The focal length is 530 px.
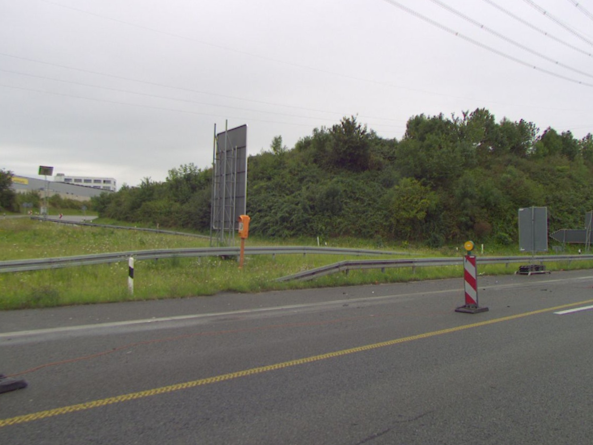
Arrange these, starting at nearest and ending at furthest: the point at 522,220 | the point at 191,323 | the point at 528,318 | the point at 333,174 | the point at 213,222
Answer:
the point at 191,323
the point at 528,318
the point at 213,222
the point at 522,220
the point at 333,174

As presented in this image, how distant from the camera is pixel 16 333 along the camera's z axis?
296 inches

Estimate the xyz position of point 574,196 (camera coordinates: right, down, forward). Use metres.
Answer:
(31.46, -2.74, 63.44)

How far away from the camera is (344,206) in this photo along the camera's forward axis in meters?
57.4

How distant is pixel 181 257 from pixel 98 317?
34.2ft

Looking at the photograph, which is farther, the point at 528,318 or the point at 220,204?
the point at 220,204

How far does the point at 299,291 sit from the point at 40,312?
23.1 ft

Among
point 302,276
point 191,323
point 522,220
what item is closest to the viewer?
point 191,323

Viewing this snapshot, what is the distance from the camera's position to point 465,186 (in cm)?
5613

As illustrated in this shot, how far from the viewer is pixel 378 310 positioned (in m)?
11.1

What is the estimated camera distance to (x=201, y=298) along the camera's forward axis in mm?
12431

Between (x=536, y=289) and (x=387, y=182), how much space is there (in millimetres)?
46495

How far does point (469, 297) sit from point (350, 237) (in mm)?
43078

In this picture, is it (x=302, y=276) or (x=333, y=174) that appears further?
(x=333, y=174)

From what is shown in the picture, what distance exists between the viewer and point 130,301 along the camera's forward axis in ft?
38.6

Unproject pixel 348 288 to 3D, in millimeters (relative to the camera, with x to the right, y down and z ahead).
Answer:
(1508, 1879, 15711)

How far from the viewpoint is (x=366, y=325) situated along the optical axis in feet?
29.9

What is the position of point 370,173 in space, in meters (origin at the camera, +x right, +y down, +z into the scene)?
(8.60, -5.50, 63.52)

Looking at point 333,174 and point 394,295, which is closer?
point 394,295

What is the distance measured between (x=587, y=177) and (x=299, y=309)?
242 feet

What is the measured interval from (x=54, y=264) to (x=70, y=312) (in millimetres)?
5850

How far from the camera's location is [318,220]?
185 ft

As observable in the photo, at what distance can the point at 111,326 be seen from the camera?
8.31 meters
